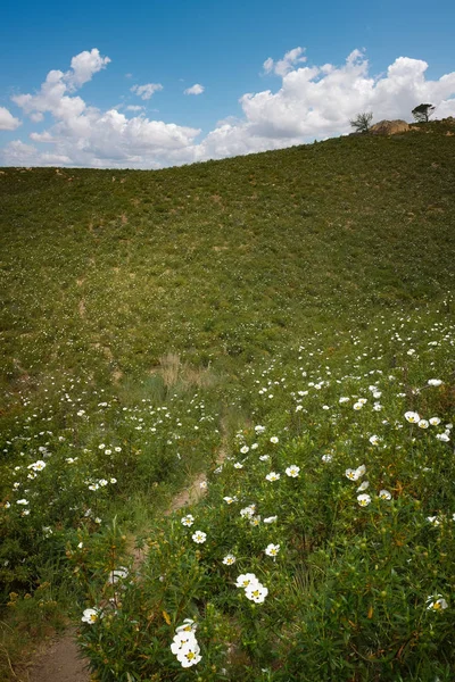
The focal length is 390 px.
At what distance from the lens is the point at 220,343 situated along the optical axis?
12570mm

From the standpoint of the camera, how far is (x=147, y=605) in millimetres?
2752

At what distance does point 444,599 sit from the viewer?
7.22 ft

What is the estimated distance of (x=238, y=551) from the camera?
329 cm

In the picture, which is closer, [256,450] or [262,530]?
[262,530]

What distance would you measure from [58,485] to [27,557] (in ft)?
3.34

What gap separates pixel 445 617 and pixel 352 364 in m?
7.77

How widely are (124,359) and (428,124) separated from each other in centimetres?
3720

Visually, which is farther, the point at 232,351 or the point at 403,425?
the point at 232,351

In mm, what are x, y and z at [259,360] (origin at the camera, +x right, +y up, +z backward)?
(947, -582, -11516)

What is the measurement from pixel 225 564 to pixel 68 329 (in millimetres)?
11413

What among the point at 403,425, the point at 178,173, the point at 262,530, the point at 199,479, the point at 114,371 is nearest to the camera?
the point at 262,530

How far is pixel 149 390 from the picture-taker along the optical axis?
32.8 ft

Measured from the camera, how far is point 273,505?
11.7 ft

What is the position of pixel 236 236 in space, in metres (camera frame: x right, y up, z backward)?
(0.43, 5.26, -19.91)

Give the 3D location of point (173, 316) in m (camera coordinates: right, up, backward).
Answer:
(-1.92, 0.87, -14.03)

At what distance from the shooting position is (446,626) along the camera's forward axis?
2.16m

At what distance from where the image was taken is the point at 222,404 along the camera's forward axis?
30.0 feet

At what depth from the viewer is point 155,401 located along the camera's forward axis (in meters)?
9.33

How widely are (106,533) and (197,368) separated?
8.09 metres

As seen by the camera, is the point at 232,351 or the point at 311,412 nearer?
the point at 311,412

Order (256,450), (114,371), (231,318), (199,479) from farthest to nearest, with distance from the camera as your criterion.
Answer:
1. (231,318)
2. (114,371)
3. (199,479)
4. (256,450)

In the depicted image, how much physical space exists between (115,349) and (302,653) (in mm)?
10686
